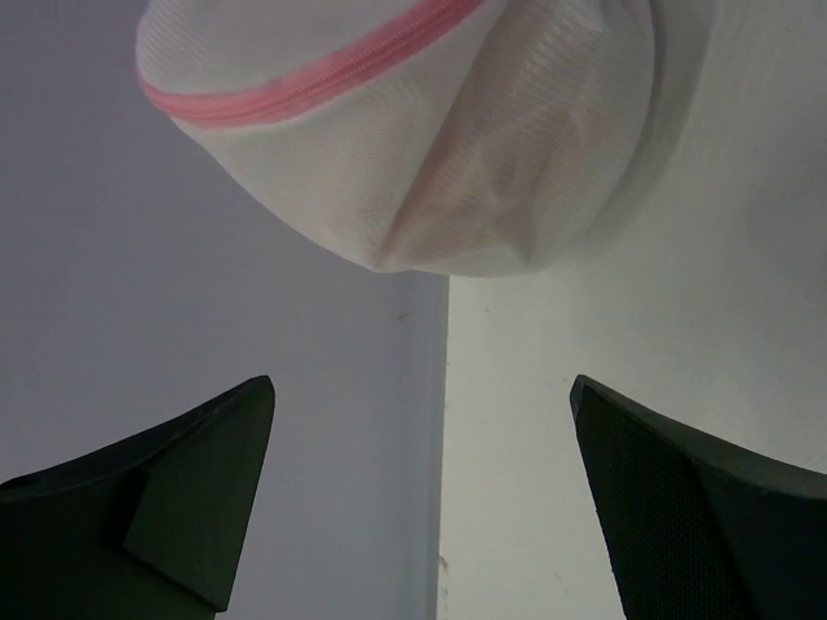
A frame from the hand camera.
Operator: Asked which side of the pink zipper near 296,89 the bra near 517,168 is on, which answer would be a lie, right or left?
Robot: left
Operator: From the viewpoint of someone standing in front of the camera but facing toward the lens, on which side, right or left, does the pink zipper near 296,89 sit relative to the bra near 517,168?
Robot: right
